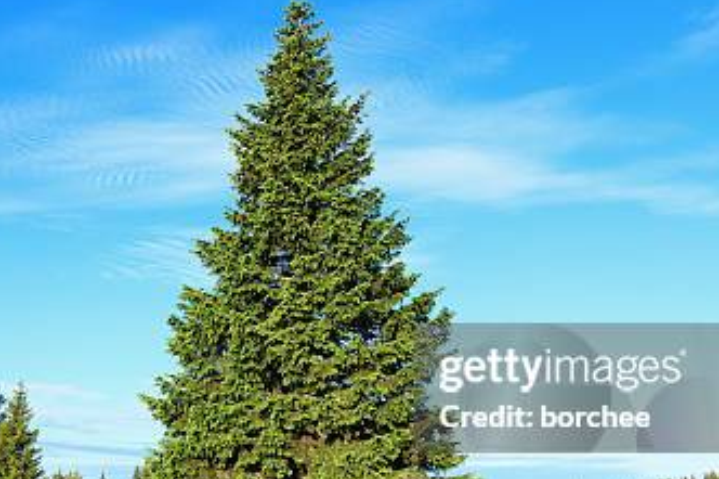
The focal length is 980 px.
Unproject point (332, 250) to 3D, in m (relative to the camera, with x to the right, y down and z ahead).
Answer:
(-0.60, 0.24, 21.10)

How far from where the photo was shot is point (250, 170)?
73.0 ft

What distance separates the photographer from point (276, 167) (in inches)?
857

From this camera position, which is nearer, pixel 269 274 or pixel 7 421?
pixel 269 274

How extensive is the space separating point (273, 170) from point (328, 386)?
4974 mm

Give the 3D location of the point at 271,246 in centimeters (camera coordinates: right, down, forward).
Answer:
(-197, 15, 2167)

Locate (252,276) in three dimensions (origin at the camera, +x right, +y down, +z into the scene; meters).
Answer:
(-2.37, 0.81, 21.37)

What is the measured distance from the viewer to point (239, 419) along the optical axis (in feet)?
65.5

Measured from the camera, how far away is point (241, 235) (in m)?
21.6

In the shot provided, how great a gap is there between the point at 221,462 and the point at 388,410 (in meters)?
3.78

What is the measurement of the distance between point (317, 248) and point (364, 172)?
2.10 meters

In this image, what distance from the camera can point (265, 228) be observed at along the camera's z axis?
843 inches

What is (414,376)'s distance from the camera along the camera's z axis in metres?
20.8

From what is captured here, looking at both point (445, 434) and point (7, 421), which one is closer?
point (445, 434)

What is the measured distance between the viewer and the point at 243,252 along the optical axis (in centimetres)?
2158

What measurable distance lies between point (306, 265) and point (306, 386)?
8.38 feet

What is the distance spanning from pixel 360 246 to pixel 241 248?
270cm

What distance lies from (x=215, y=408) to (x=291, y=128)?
6424 mm

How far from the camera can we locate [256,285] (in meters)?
20.9

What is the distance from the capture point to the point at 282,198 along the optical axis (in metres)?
21.4

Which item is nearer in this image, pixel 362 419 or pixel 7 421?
pixel 362 419
